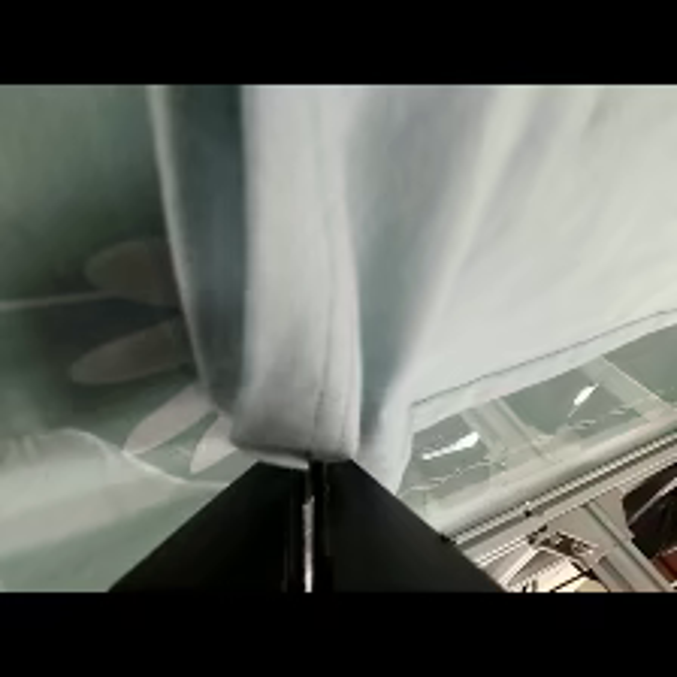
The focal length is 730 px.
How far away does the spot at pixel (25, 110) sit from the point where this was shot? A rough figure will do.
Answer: Around 8 cm.
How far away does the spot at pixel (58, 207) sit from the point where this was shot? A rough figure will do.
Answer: Around 9 cm.
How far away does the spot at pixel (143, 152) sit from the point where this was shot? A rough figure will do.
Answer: Around 9 cm.
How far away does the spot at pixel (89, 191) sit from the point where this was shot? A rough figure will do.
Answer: Around 9 cm.
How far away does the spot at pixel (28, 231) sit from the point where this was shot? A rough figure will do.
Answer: Around 9 cm.
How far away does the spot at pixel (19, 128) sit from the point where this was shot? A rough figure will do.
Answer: Around 8 cm.
